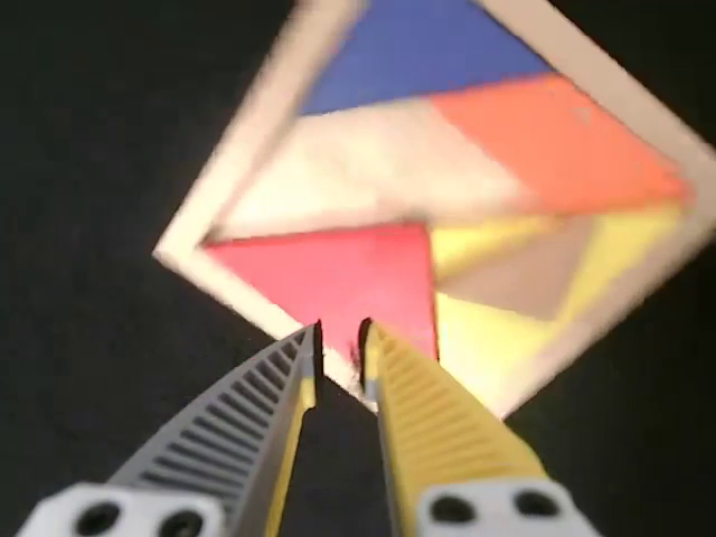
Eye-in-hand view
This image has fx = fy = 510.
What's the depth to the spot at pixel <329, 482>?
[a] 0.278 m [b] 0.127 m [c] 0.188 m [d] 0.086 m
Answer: [c]
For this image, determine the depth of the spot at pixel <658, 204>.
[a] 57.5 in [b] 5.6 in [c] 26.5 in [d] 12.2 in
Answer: [b]
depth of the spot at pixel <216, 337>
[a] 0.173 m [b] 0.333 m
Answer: [a]
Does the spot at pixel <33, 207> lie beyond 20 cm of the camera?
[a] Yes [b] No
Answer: [b]
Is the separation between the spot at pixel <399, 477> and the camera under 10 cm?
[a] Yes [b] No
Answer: [a]
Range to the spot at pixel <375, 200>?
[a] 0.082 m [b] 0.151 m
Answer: [b]
